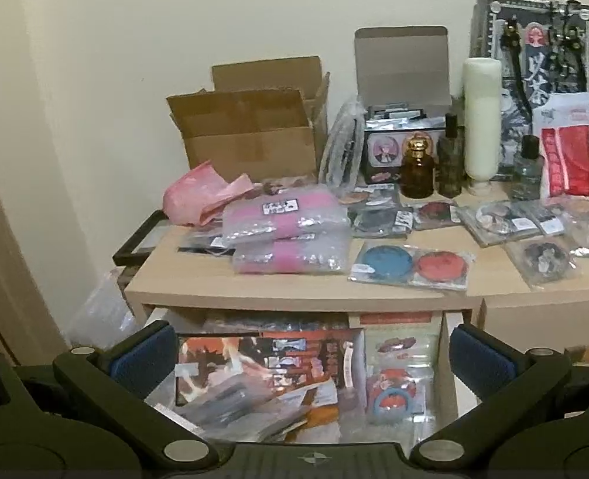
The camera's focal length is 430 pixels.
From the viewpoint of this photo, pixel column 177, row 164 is 33.7 in away.
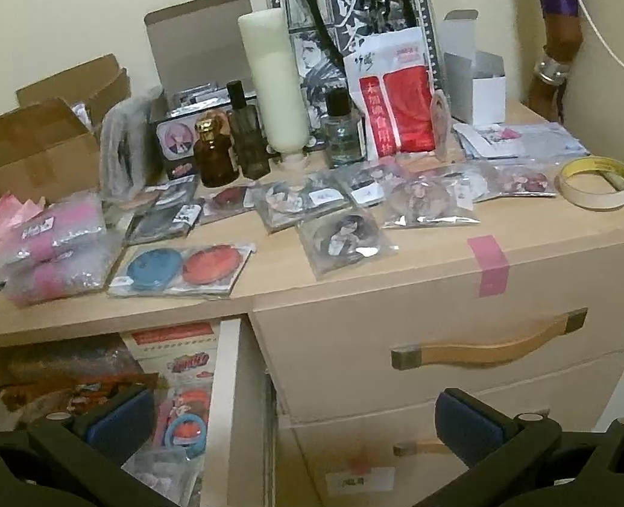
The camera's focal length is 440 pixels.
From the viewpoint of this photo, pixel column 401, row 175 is 19.7 in away.
